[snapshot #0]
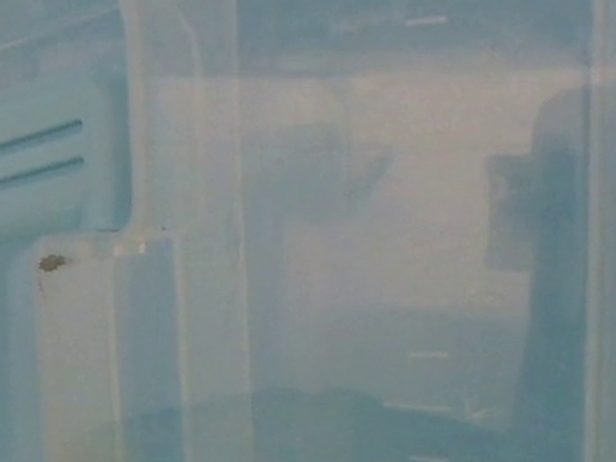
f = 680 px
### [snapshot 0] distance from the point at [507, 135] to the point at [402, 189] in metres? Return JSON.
{"value_m": 0.033}

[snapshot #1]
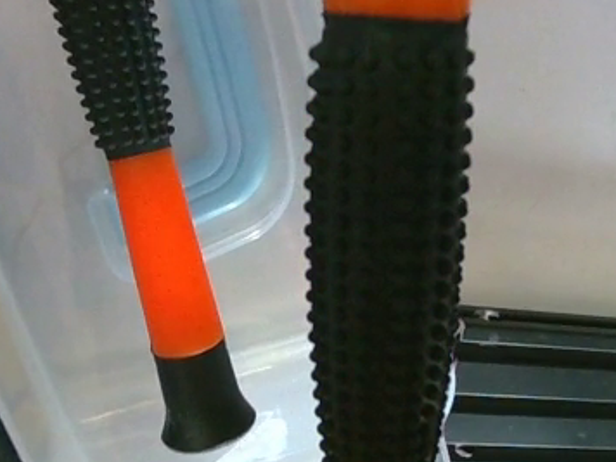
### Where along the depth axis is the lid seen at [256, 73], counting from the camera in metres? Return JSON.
{"value_m": 0.214}

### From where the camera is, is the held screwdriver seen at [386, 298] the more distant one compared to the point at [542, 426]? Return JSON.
{"value": false}

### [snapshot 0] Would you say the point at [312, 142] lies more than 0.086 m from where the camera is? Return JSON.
{"value": true}

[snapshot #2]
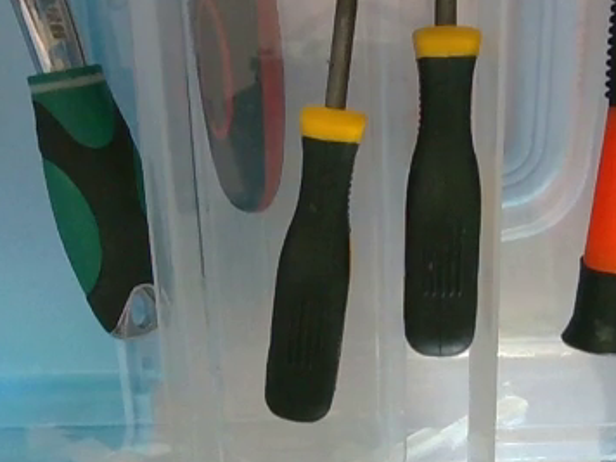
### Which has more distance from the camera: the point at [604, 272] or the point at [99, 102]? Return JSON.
{"value": "point at [99, 102]"}

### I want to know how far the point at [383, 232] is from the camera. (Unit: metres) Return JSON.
{"value_m": 0.249}

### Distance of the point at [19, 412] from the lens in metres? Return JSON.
{"value_m": 0.260}

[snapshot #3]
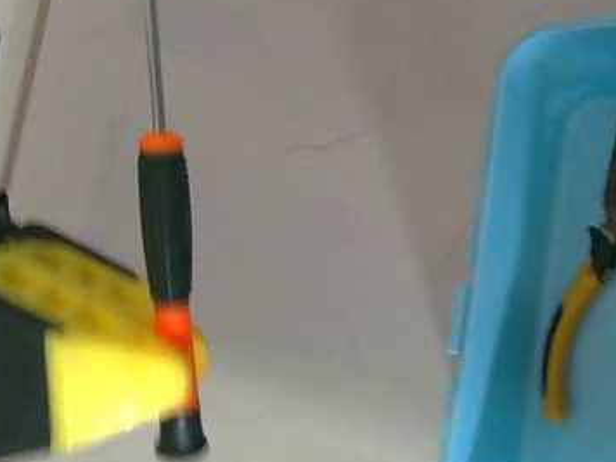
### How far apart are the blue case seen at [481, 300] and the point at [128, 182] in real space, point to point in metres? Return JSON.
{"value_m": 0.401}

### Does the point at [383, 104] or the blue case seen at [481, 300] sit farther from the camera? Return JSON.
{"value": "point at [383, 104]"}

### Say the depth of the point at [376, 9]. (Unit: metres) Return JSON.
{"value_m": 0.463}

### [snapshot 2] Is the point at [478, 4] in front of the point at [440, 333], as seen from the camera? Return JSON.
{"value": false}

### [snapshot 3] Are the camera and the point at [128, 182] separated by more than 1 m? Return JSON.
{"value": false}

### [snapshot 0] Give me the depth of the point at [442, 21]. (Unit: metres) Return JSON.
{"value_m": 0.186}

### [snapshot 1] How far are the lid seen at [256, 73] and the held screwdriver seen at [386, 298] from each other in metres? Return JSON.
{"value_m": 0.162}

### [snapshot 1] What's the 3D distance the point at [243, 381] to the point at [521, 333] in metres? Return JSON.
{"value_m": 0.101}

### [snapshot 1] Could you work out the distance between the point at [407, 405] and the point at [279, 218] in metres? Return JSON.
{"value_m": 0.164}

